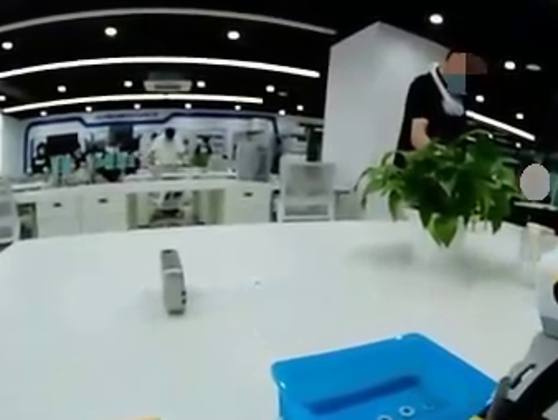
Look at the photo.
What's the depth of pixel 226,57 in this frame (metres)? Tell me briefly.
Answer:
Close to 4.73m.
Pixel 73,419 is how far from pixel 555,349 (metres)? Tell me briefly.
Answer:
The distance is about 0.40m.
What's the depth of pixel 73,419 in this frame (metres)? Tell me briefly.
Answer:
Pixel 73,419 sits about 0.24m away.
